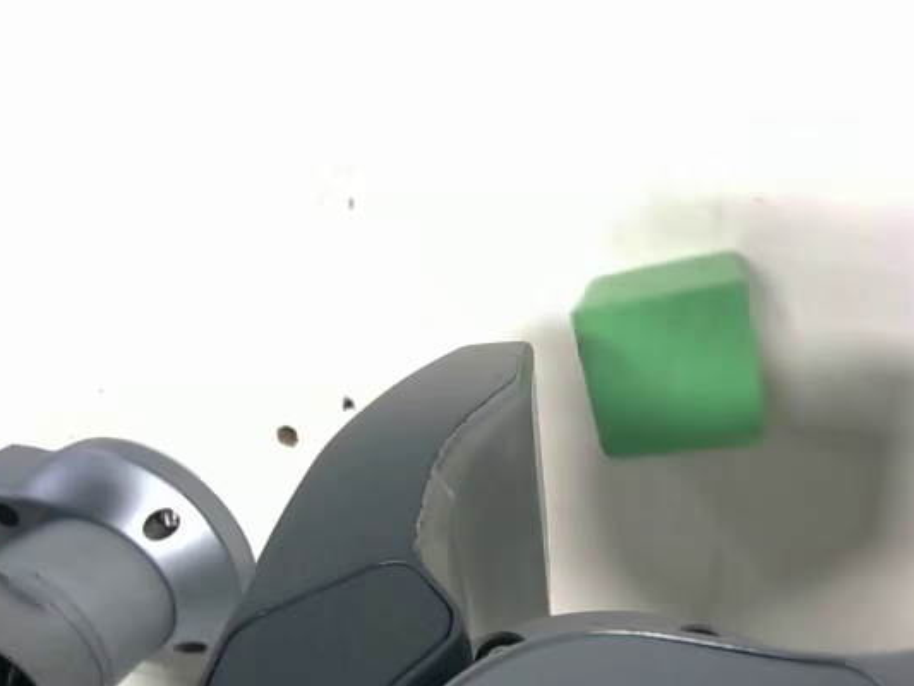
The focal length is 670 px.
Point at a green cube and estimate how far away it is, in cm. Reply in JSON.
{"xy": [673, 352], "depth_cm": 15.5}
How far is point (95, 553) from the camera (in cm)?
23.6
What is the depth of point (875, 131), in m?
0.16
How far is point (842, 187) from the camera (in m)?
0.17
